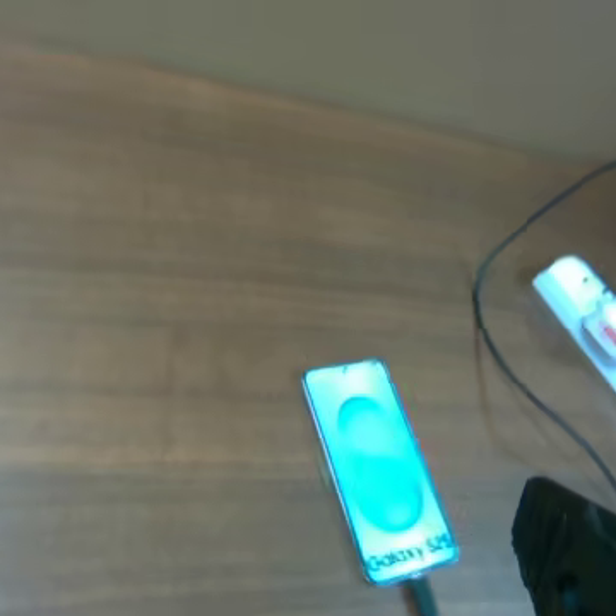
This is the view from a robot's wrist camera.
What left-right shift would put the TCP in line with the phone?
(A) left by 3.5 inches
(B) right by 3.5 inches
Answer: B
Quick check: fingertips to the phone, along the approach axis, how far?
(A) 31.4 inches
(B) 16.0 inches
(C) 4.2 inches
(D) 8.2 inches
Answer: D
